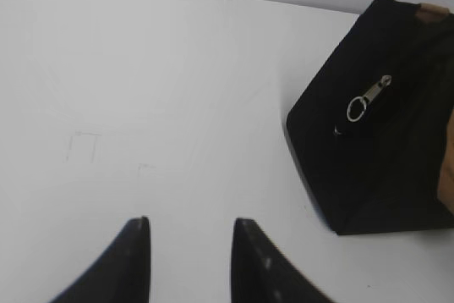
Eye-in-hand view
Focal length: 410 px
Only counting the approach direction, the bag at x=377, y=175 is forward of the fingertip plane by 229mm.
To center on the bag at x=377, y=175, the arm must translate right.
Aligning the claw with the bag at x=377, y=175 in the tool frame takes 163mm right and 85mm down.
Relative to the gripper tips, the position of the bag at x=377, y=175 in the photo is higher.
